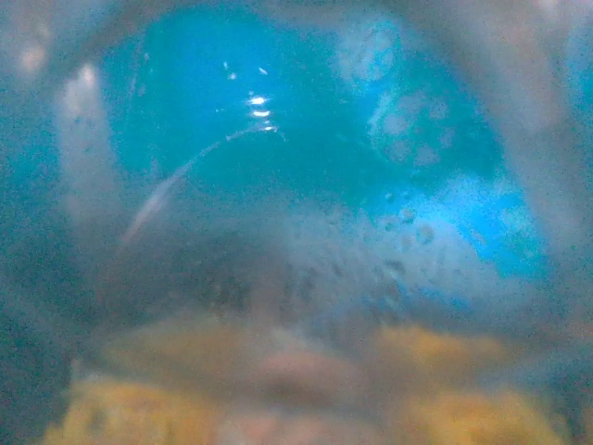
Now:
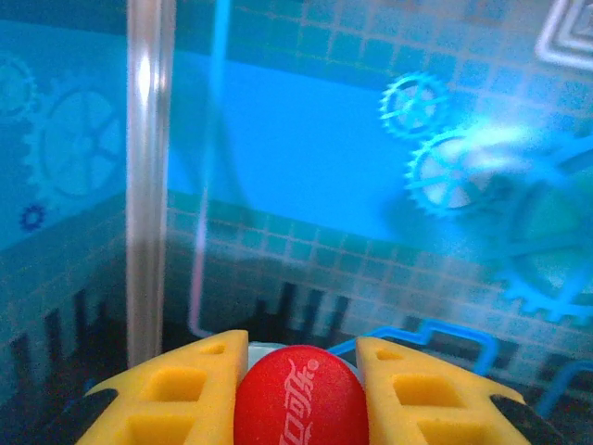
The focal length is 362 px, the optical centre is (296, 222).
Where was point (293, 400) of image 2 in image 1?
moved
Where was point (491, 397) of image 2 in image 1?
on the gripper
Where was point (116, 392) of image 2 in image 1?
on the gripper
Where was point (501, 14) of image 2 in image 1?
out of view
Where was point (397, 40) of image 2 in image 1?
out of view
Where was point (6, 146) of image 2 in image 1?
out of view
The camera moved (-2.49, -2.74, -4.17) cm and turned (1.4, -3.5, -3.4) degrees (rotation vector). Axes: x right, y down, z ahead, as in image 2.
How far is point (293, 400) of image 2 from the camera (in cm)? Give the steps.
Same point in image 1: it moved, so can't triangulate
Depth by eye ≈ 7.3 cm
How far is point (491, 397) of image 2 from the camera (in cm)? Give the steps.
Same point in image 1: it moves with the camera, so can't triangulate
Depth by eye ≈ 6.1 cm
